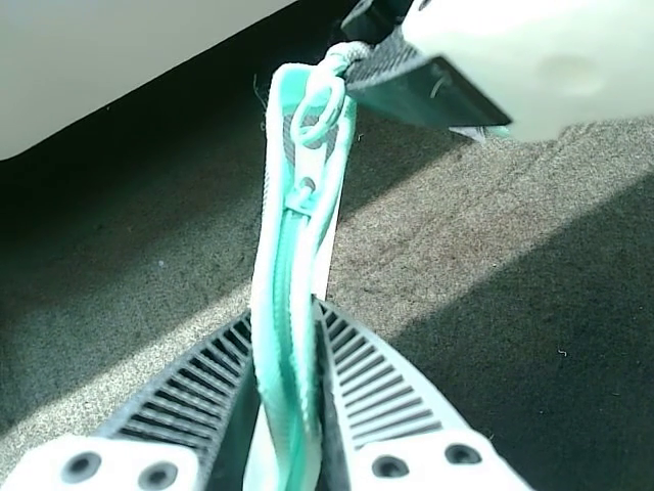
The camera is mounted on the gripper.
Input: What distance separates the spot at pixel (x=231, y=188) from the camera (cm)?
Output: Around 38.7 cm.
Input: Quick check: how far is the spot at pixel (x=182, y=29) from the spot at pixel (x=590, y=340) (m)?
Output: Approximately 0.433 m.
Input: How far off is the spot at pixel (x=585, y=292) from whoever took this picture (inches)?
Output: It's about 12.4 in away.
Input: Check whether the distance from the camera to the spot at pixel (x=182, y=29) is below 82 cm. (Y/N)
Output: Y
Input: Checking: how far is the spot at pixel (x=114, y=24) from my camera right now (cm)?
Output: It's 41.5 cm away.
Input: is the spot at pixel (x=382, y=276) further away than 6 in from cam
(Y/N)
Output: Y
